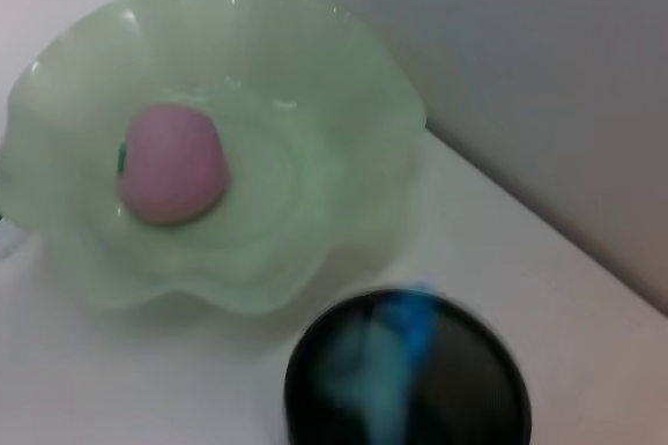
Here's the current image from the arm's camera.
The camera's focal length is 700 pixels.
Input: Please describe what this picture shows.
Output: A rounded pink object rests in a pale green bowl with a wavy rim on a white surface, beside a dark round container with blurry blue and teal shapes over it.
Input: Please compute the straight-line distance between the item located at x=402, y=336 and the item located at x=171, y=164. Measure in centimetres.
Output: About 15.4 cm.
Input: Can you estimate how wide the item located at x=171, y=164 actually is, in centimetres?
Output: About 5.6 cm.
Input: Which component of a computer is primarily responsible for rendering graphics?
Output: The graphics processing unit (GPU)
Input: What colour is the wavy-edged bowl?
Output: The wavy-edged bowl is pale green.
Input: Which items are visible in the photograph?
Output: Wavy-edged bowl, rounded pink object, dark round container, blurry blue and teal shapes
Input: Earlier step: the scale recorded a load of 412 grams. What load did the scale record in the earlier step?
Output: 412 grams
